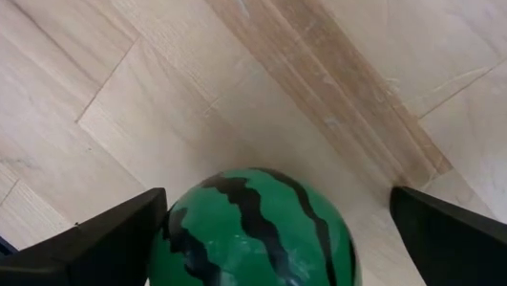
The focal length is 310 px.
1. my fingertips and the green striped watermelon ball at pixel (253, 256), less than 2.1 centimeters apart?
no
